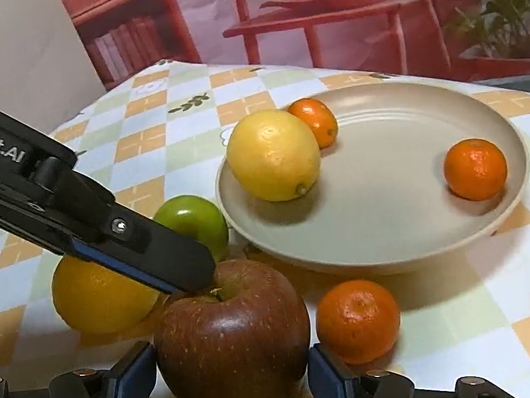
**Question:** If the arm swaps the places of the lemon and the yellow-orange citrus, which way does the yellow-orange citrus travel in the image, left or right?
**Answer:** right

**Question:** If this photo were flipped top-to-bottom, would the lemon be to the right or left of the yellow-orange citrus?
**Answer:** right

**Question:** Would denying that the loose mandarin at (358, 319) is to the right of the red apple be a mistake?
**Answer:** yes

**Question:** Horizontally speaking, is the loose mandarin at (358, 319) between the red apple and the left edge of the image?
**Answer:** no

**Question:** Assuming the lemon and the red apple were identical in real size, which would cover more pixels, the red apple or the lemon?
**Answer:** the red apple

